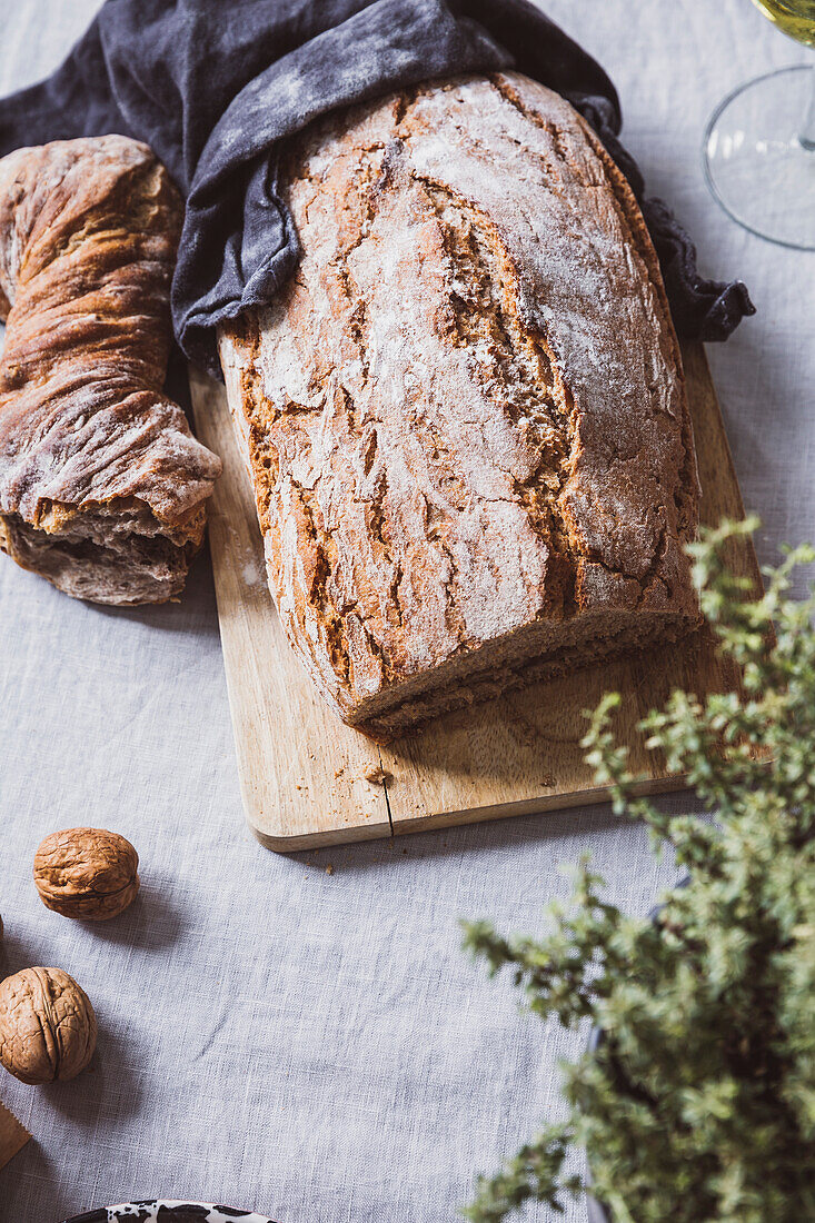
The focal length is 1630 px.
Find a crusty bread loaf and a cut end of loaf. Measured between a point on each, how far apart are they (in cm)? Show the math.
Crusty bread loaf: pixel (465, 406), depth ≈ 59.9 cm
Cut end of loaf: pixel (517, 668), depth ≈ 63.3 cm
Offset across the image ≈ 10.0 cm
Depth offset = 63.3 − 59.9 = 3.4 cm
Distance = √(offset across the image² + depth offset²) = √(10.0² + 3.4²) = 10.6 cm
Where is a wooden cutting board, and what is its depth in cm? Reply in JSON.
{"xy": [460, 745], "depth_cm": 63.5}
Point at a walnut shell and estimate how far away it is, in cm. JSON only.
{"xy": [86, 873], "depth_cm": 61.1}
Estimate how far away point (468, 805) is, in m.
0.625
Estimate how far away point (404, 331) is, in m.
0.609
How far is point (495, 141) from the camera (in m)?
0.636
